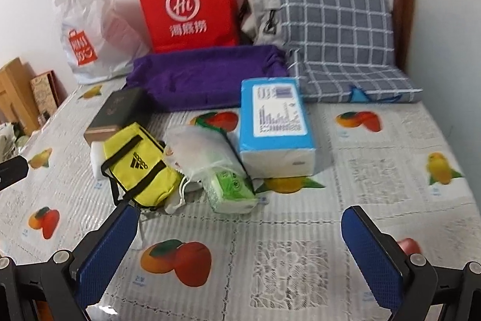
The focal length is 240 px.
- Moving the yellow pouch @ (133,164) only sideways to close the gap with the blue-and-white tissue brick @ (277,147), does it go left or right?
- right
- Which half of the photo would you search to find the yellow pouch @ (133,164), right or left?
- left
